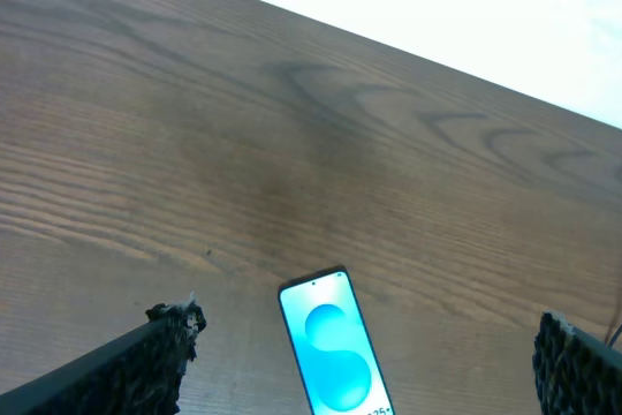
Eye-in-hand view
### How far forward until the jaws are level with the phone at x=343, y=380? I need it in centimeters.
18.0 cm

### Which direction and how far sideways to align the fingertips with the phone? I need it in centimeters.
2.3 cm left

### Figure out if the end effector must move up or down in its own image frame to point at the phone.
Down

